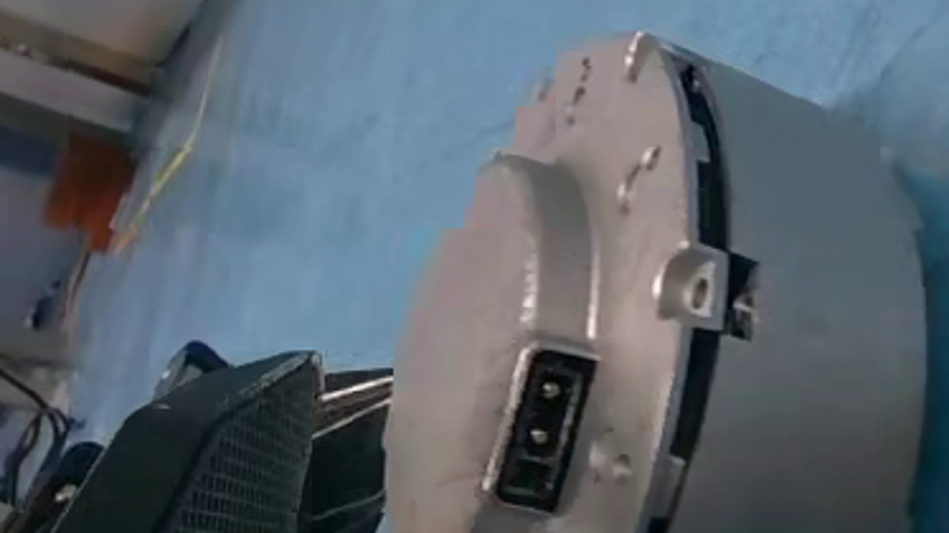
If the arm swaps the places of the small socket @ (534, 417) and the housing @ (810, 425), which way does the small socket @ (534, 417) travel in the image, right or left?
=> right
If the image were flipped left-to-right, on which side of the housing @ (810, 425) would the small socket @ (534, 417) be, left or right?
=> right
